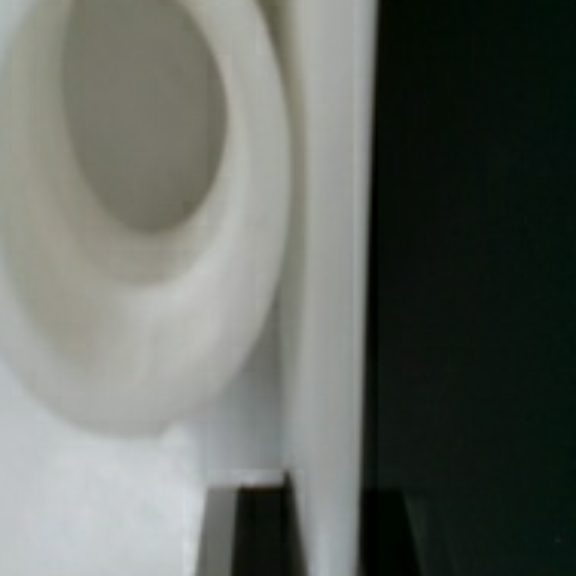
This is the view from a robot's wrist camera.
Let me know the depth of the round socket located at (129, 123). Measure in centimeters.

About 6.4 centimeters from the camera.

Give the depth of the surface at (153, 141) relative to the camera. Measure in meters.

I'd say 0.064 meters.

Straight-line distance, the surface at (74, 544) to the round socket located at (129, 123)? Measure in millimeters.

Best guess: 40 millimeters.

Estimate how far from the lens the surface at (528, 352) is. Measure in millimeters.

About 107 millimeters from the camera.

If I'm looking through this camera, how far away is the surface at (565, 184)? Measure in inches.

That's 3.9 inches.

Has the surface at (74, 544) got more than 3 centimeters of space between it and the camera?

Yes

